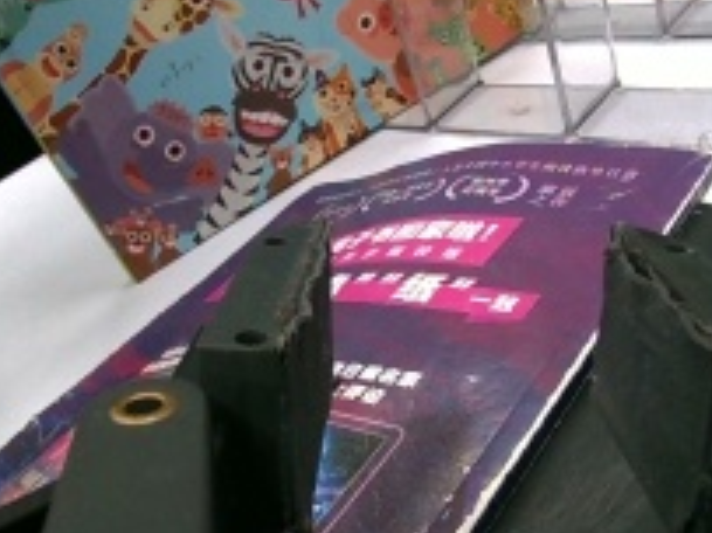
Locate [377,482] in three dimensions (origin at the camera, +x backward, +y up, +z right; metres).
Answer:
(-0.158, -0.044, 0.005)

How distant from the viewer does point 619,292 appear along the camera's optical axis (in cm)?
9.6

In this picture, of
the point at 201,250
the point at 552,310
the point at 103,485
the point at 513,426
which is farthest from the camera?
the point at 201,250

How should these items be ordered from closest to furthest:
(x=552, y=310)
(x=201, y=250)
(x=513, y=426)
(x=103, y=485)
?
(x=103, y=485)
(x=513, y=426)
(x=552, y=310)
(x=201, y=250)

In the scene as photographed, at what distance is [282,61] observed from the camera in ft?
1.223

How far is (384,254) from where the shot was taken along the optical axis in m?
0.225

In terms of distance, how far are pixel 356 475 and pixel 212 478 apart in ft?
0.331

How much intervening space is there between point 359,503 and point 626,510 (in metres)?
0.052

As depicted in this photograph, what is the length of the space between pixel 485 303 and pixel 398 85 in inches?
9.54

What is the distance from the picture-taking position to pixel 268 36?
36.6cm

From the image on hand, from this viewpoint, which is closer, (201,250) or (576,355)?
(576,355)

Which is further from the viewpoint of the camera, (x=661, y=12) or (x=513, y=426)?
(x=661, y=12)

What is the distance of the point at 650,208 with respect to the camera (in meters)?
0.199

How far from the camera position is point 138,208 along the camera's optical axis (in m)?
0.354

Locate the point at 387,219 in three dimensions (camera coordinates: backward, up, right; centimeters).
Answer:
(-24.3, 1.5, 1.0)

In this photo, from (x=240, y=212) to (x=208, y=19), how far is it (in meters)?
0.091

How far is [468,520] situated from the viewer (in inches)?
5.62

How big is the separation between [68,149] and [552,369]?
0.810 feet

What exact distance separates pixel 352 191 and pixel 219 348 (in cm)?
21.3

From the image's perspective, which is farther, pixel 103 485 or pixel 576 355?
pixel 576 355

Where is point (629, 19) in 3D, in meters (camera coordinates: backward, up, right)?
(-0.406, 0.135, 0.150)

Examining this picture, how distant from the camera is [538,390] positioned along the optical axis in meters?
0.162

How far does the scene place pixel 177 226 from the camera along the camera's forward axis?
364 mm
